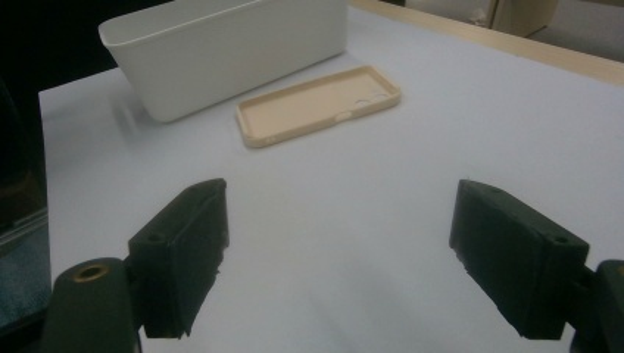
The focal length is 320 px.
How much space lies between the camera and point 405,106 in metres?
0.328

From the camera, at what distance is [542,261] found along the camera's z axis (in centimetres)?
6.5

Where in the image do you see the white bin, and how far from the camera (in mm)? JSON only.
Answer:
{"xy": [222, 50], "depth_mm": 337}

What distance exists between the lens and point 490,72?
13.97 inches

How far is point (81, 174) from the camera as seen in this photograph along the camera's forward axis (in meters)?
0.311

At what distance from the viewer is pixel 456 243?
0.315ft

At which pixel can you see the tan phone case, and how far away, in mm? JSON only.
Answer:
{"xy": [320, 103], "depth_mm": 347}

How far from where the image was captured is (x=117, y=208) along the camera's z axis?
0.896 feet

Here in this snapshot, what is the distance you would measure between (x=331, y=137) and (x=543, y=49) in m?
0.339

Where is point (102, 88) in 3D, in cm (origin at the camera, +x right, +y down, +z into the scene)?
(-28.9, -12.1, 44.0)

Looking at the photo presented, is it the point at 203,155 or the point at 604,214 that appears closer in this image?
the point at 604,214

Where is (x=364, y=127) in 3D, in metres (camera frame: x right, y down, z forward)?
(0.051, -0.048, 0.311)

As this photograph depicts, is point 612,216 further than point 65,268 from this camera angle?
No

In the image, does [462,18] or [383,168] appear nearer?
[383,168]

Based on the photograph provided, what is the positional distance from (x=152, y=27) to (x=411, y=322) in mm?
398

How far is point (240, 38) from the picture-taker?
0.340 metres

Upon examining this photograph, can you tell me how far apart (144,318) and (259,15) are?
33.7cm

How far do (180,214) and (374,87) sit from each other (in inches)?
12.62

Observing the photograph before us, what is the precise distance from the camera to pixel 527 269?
6.9 cm
